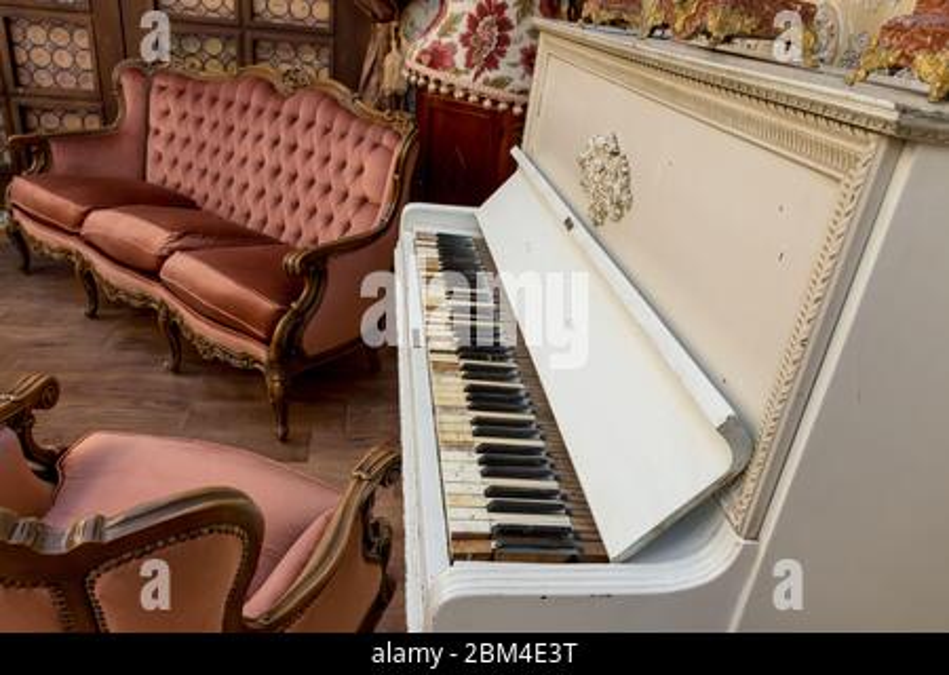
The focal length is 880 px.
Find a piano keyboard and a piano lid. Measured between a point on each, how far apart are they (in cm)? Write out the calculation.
Piano keyboard: at (496, 420), depth ≈ 144.7 cm
Piano lid: at (610, 370), depth ≈ 136.8 cm
Gap in the image plane ≈ 19.4 cm
Depth gap = 144.7 - 136.8 = 7.9 cm
Total distance = √(gap in the image plane² + depth gap²) = √(19.4² + 7.9²) = 20.9 cm
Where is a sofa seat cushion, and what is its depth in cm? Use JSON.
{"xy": [186, 471], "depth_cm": 163.7}
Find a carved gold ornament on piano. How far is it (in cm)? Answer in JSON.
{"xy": [606, 180], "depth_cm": 159.9}
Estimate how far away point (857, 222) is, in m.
0.964
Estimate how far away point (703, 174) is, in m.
1.273
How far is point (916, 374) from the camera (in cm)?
103.0
